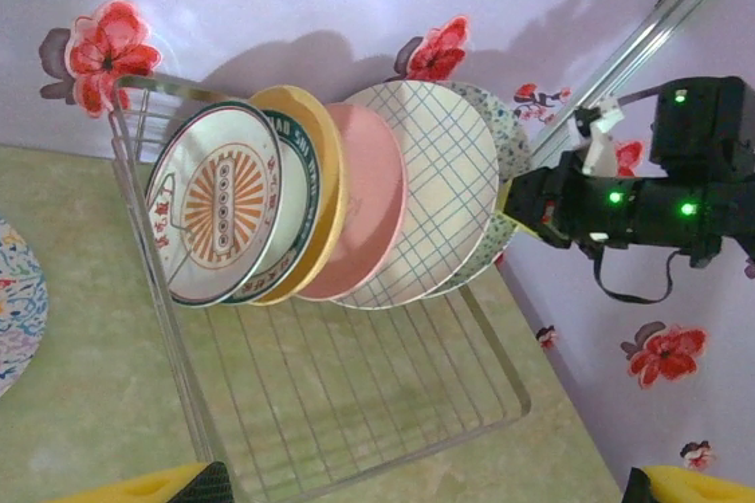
The direction from the yellow plate located at column 290, row 99 to the dish rack located at column 313, row 397 in the image: down or up? Return JSON.
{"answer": "down"}
in the photo, which way should the gripper shift sideways to get out of the way of the dish rack located at column 313, row 397? Return JSON.
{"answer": "right"}
If the robot's other arm moved the yellow plate located at column 290, row 99 into line with this gripper, toward which side of the image would it move it? Return JSON.
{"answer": "right"}
